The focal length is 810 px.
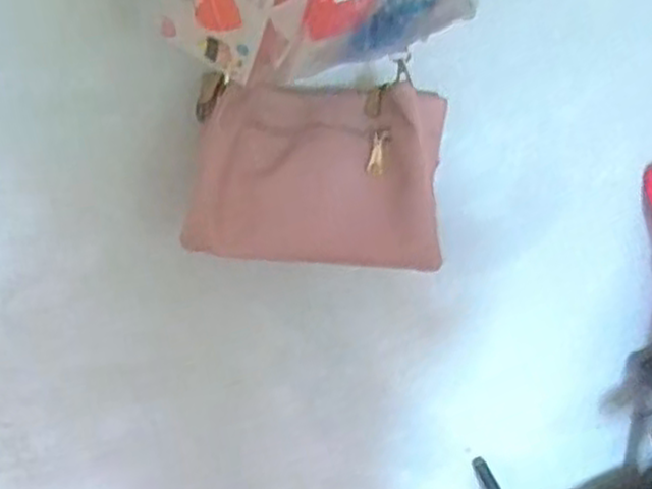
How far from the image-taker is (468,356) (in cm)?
106.4

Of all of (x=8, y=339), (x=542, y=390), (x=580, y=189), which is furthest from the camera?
(x=542, y=390)

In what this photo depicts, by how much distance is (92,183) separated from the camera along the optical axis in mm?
757

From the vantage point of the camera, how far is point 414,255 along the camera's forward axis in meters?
0.704

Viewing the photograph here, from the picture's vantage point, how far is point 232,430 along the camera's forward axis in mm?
960

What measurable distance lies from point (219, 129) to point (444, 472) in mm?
611

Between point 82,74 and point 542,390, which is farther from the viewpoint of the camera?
point 542,390

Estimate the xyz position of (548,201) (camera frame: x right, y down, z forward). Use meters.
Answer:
(0.273, -0.053, 0.981)

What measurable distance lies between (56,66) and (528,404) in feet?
2.429

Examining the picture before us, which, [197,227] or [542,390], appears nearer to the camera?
[197,227]

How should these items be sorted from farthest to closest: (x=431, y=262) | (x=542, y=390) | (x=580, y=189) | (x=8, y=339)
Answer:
(x=542, y=390), (x=580, y=189), (x=8, y=339), (x=431, y=262)

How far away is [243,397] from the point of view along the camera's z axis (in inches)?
37.21

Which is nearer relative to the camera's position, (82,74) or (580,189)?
(82,74)

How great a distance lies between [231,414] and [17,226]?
338 mm

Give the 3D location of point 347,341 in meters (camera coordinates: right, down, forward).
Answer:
(0.026, 0.115, 0.951)

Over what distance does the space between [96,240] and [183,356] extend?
17.3cm

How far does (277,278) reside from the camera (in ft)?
2.859

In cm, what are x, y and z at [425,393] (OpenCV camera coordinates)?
(12.8, 19.2, 103.5)

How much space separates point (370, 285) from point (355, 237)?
0.227 m

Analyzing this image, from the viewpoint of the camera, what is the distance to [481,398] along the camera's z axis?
3.500ft

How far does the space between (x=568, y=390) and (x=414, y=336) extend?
278 millimetres

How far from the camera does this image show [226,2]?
560mm

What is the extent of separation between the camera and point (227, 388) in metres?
0.927
